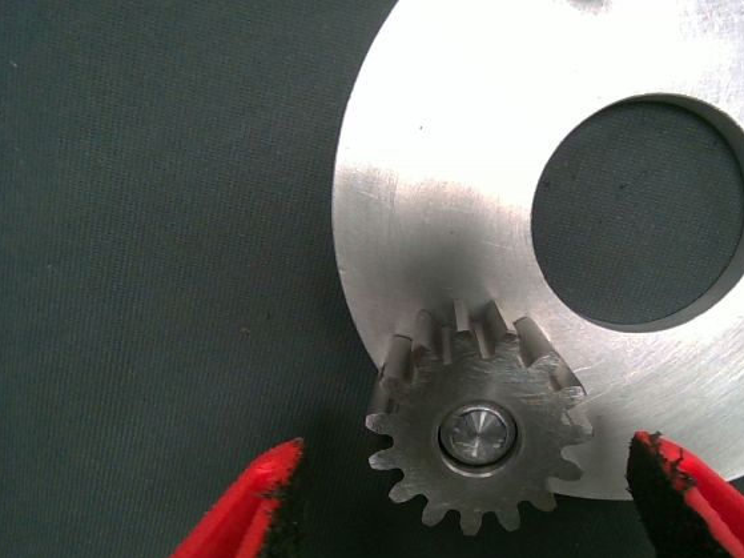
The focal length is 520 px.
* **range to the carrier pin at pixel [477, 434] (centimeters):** 9.7
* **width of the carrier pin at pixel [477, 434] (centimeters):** 1.4
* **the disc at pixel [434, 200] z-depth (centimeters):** 11.2
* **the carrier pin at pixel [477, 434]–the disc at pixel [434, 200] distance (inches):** 2.0
